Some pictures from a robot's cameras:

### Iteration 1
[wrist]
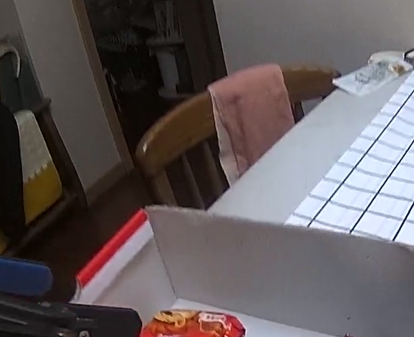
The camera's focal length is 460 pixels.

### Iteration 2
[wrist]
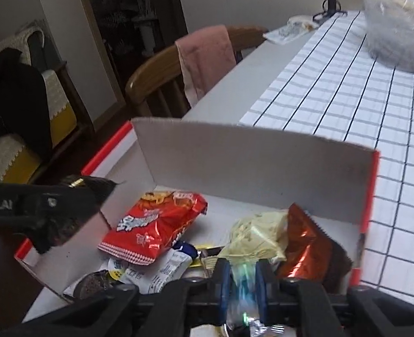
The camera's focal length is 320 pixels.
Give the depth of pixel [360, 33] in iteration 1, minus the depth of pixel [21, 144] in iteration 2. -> -495 millimeters.
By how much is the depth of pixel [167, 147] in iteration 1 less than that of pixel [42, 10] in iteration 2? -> 746 millimeters.
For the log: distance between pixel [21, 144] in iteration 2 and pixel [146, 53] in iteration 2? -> About 1999 millimeters.
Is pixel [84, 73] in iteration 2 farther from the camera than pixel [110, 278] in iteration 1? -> Yes.
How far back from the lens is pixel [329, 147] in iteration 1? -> About 644 millimeters.
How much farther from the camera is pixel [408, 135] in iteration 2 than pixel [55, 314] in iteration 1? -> 247 millimeters.
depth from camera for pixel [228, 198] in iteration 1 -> About 593 millimeters.
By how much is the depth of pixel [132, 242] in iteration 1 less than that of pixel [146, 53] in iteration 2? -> 2808 millimeters.
